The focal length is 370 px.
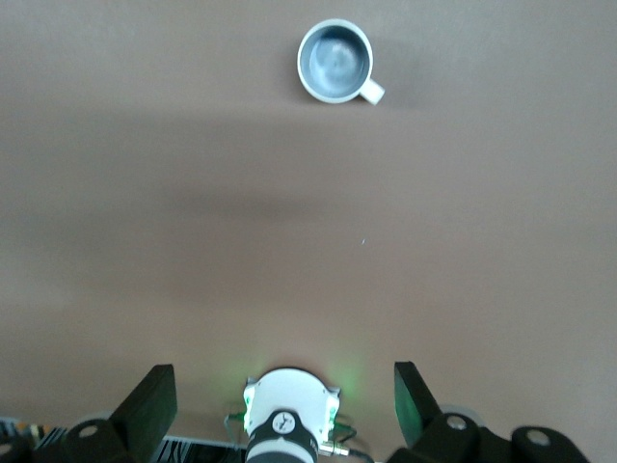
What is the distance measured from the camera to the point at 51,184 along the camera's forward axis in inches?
23.42

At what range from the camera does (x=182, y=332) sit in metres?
0.696

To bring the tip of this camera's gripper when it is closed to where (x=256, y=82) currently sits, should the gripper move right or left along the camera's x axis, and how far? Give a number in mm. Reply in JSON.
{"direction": "left", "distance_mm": 63}

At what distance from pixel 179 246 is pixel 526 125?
1.800 feet

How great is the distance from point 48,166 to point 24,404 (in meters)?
0.590

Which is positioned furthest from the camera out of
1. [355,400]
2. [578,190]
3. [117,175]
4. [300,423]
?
[355,400]

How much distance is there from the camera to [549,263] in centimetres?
57.3

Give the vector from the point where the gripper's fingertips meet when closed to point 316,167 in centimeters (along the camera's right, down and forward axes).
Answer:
(1.9, -15.6, 38.2)

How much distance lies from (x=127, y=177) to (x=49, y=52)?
0.630 feet

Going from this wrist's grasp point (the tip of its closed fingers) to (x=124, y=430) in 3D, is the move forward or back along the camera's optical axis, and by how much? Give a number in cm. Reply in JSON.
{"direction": "back", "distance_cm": 5.1}

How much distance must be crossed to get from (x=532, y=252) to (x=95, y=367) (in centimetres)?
84.1

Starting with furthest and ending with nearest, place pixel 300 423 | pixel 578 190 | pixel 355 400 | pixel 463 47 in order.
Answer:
1. pixel 355 400
2. pixel 300 423
3. pixel 578 190
4. pixel 463 47

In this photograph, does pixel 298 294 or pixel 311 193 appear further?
pixel 298 294

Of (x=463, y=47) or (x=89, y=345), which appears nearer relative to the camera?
(x=463, y=47)

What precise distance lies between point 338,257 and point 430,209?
0.159 metres

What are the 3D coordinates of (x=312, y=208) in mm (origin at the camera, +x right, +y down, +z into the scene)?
(3, -37, 572)

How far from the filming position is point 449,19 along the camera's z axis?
455 mm

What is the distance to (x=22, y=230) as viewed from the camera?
2.083 ft

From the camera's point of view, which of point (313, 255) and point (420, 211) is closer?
point (420, 211)

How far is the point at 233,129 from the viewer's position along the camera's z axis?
535mm

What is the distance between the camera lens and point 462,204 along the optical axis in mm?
548

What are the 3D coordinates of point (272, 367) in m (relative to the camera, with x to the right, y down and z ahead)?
(-0.074, 0.258, 0.713)

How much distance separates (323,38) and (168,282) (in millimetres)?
463

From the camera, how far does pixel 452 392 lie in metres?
0.697

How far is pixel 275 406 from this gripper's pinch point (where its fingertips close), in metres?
0.551

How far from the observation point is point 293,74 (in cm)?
49.9

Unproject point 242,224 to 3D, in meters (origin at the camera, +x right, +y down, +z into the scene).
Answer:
(-0.109, -0.014, 0.594)
